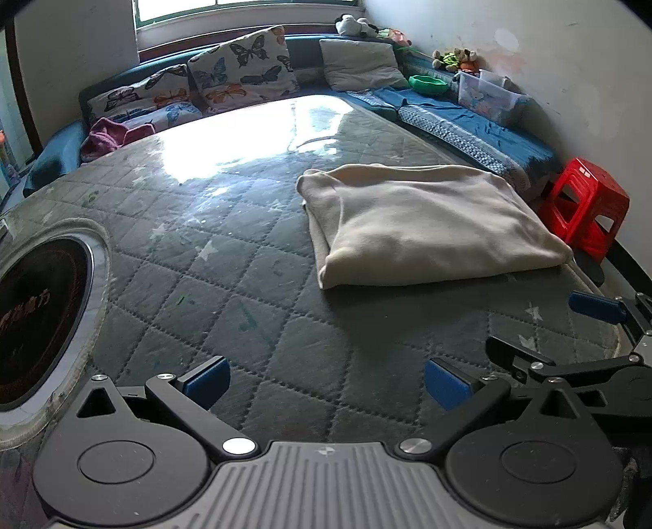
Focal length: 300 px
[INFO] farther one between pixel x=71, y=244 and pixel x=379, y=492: pixel x=71, y=244
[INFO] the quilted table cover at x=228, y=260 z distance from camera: 25.8 cm
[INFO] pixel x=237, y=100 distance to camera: 144.3 cm
